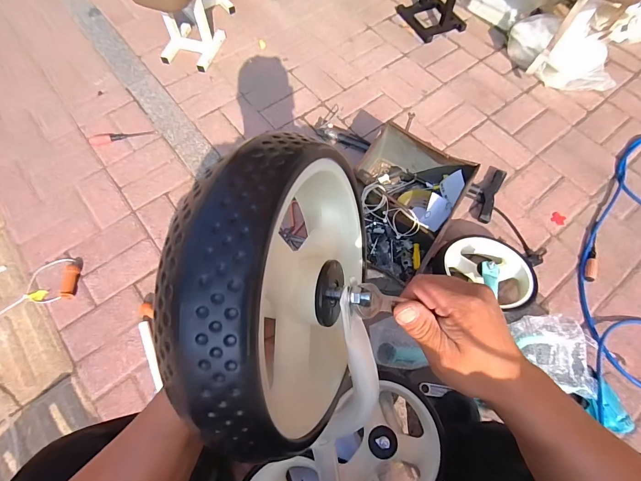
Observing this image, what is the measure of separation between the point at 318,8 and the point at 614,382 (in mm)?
1520

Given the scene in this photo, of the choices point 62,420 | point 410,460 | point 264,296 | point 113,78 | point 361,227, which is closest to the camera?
point 264,296

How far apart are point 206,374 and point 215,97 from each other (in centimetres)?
115.0

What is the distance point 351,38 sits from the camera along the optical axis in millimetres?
1259

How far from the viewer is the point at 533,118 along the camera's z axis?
3.686ft

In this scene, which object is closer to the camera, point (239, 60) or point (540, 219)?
point (540, 219)

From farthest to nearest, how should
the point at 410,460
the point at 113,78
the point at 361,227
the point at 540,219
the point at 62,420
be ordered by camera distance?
1. the point at 113,78
2. the point at 540,219
3. the point at 62,420
4. the point at 410,460
5. the point at 361,227

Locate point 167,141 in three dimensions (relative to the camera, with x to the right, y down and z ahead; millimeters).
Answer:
(-480, -309, 1055)

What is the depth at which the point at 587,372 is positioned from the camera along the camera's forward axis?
0.75 m

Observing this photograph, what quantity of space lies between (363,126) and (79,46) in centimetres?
105.0

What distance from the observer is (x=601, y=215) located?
990mm

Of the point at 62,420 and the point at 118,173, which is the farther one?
the point at 118,173

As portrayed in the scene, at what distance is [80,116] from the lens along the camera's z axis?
1.08m

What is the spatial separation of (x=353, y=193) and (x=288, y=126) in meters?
0.84

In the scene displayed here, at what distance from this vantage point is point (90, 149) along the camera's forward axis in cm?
102.4

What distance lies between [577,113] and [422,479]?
1217 mm

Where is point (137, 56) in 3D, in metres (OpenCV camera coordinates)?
(-0.649, -0.651, 1.193)

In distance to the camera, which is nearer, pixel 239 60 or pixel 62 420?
pixel 62 420

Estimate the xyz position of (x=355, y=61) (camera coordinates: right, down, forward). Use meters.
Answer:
(0.127, -0.647, 1.219)

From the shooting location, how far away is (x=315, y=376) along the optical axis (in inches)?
11.34

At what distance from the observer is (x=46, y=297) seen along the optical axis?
0.84 metres

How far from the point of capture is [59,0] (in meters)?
1.31

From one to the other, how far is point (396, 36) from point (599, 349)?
1.19 m
